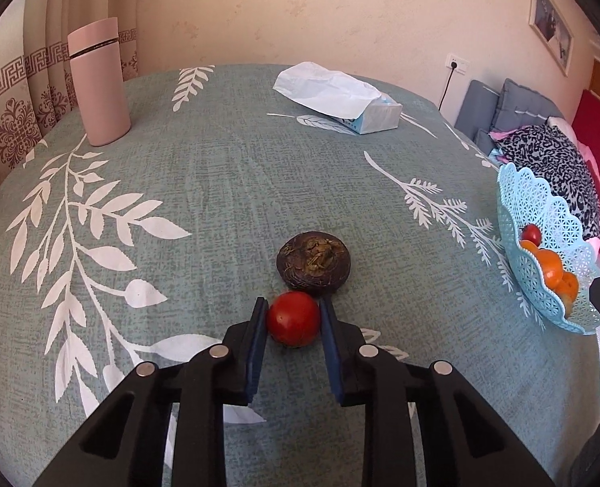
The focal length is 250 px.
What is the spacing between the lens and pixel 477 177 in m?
0.280

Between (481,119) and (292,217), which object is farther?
(481,119)

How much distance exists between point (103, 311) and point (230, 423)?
0.095 m

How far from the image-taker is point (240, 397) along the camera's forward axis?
6.4 cm

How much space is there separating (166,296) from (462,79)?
1638 mm

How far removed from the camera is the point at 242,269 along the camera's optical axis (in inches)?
5.63

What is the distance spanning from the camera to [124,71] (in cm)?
56.0

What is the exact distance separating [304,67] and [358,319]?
0.939 feet

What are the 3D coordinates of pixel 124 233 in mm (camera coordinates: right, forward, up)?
(-123, 142, 7)

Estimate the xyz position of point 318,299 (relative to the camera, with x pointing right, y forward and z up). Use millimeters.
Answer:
(10, 134, -31)

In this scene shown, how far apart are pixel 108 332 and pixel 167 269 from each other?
0.179 ft

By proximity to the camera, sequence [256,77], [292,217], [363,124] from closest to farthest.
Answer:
[292,217], [363,124], [256,77]

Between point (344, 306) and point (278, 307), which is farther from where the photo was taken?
point (344, 306)

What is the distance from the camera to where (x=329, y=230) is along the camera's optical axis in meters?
0.172

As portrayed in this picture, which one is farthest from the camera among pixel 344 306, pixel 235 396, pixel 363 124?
pixel 363 124

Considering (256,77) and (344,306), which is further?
(256,77)

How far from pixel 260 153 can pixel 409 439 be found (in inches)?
8.95

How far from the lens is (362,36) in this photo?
75.2cm

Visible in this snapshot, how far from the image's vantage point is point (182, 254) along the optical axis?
14.2 cm

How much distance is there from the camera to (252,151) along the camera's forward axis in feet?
0.715

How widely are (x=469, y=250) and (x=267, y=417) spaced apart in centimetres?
20.2

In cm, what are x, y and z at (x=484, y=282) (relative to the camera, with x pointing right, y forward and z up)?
(15.5, 16.3, -3.3)

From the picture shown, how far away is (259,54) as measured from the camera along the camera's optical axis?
748 millimetres
